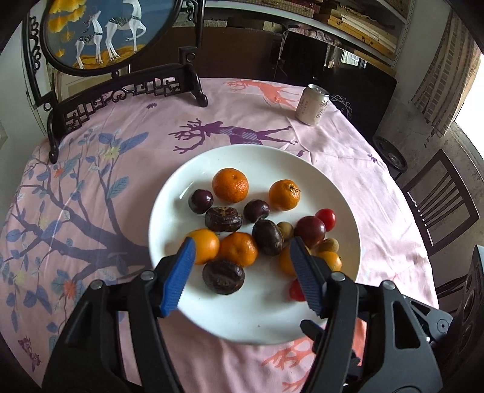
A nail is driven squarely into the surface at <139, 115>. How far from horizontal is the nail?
90 degrees.

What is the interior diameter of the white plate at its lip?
24.2 centimetres.

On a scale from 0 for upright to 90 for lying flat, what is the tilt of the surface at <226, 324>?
35 degrees.

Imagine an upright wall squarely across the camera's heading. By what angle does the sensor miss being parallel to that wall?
55 degrees.

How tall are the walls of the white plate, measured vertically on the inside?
3.0 centimetres.

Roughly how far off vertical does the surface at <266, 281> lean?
90 degrees.

